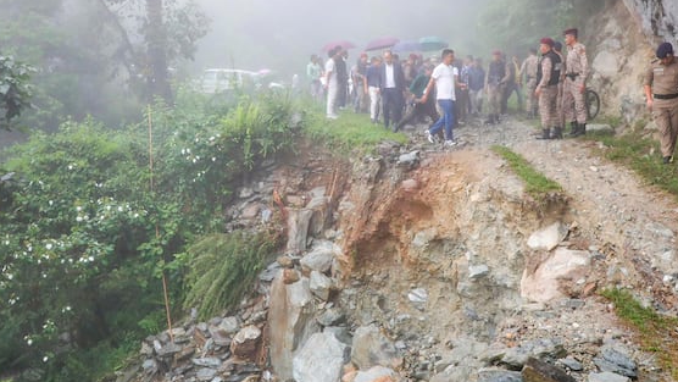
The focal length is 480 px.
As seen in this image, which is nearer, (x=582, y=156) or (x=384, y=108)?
(x=582, y=156)

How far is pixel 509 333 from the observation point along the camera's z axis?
4926mm

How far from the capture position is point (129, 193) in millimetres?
10589

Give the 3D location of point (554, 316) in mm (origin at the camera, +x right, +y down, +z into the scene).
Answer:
(2309, 1347, 4965)

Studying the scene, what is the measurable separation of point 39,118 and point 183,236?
9490 mm

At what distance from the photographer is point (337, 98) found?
12849 mm

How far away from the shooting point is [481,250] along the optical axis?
22.7 ft

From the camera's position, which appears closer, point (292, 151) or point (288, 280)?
point (288, 280)

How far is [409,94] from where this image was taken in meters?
12.4

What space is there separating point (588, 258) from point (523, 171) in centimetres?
219

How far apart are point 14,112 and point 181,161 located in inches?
125

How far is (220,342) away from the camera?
884 cm

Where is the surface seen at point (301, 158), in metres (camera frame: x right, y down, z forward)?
(-0.82, -0.73, 10.68)

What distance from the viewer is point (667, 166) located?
23.1 ft

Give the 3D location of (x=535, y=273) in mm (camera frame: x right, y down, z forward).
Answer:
(2535, 1068, 5974)

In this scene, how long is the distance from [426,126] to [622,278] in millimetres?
7062

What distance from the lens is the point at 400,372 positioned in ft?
20.7

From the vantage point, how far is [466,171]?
804 centimetres

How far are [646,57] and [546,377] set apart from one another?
380 inches

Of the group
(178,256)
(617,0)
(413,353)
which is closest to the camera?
(413,353)

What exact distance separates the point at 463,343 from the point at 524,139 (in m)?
5.16

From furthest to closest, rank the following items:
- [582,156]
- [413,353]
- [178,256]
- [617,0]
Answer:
[617,0] → [178,256] → [582,156] → [413,353]
